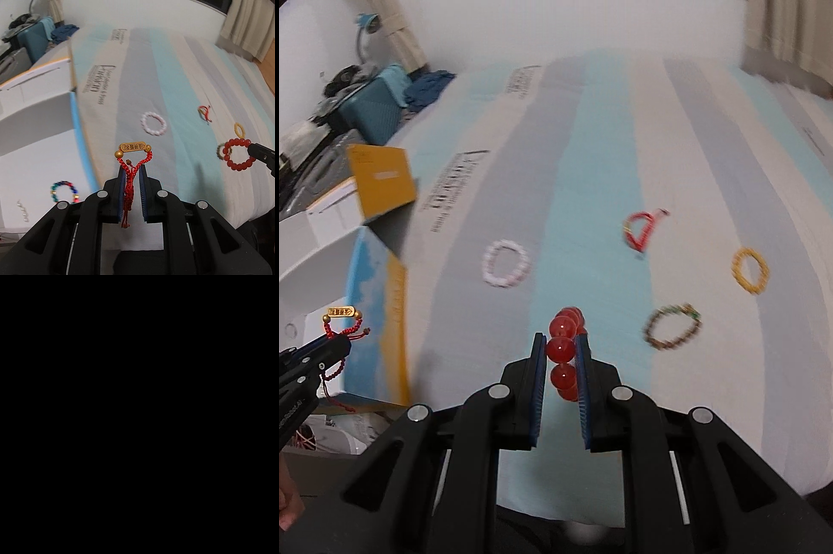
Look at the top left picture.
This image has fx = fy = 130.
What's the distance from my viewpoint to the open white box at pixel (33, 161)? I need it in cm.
Estimated at 25.4cm.

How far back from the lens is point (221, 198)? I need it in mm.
Somewhere near 263mm.

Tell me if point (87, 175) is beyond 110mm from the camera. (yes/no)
yes

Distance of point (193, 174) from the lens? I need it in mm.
About 292mm.

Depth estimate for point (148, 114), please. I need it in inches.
Close to 14.3in.

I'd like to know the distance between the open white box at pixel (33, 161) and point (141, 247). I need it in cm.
My estimate is 33.3cm.

